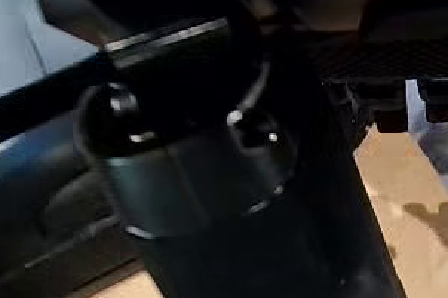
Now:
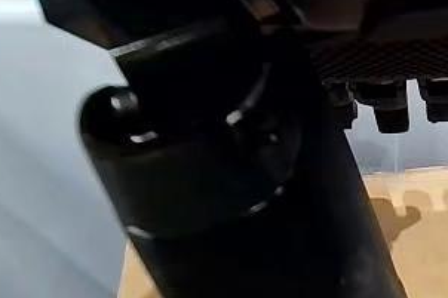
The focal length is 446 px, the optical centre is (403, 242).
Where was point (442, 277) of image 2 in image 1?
hidden
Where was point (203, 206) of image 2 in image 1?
on the gripper
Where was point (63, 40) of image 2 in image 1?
out of view
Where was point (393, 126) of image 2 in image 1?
on the gripper
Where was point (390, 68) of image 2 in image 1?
on the gripper
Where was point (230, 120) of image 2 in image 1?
on the gripper
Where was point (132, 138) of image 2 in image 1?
on the gripper
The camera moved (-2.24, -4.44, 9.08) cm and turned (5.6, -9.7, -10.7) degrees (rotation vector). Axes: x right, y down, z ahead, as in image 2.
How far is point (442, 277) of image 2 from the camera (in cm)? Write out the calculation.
Same point in image 1: hidden, so can't triangulate
Depth by eye: about 24.7 cm
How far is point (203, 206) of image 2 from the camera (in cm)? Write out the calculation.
Same point in image 1: it moves with the camera, so can't triangulate
Depth by eye: about 5.4 cm
